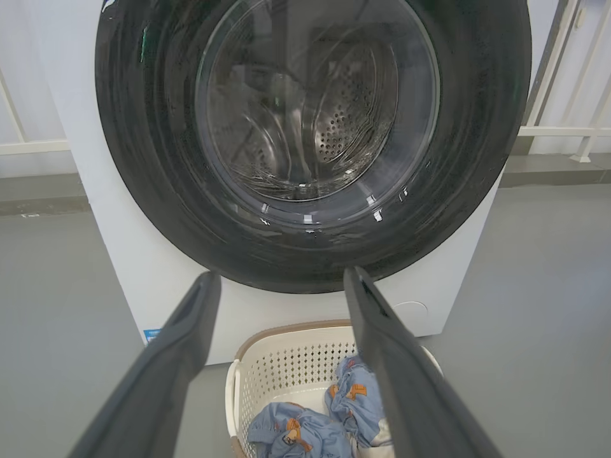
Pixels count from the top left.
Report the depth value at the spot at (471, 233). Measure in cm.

51.4cm

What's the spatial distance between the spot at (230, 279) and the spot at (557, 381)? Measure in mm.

627mm

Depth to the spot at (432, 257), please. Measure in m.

0.527m

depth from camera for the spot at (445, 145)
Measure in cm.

39.1cm

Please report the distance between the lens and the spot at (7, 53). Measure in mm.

904mm

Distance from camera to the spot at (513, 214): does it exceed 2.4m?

no

